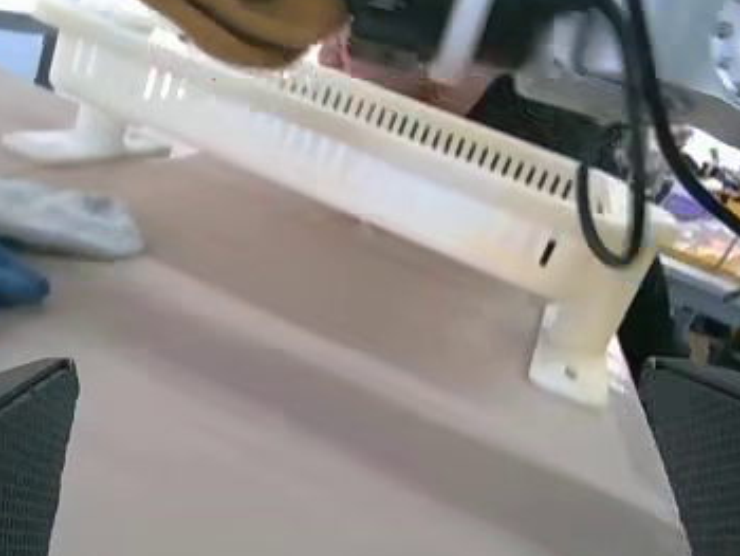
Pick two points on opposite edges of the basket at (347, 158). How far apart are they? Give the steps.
Physical span: about 36.4 cm
Edge pixels: (62, 2), (625, 311)
Span in pixels = sqrt((625 - 62)^2 + (311 - 2)^2) = 642 px
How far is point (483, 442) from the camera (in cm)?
37.2
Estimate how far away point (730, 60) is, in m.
0.299
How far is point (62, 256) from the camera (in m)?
0.412
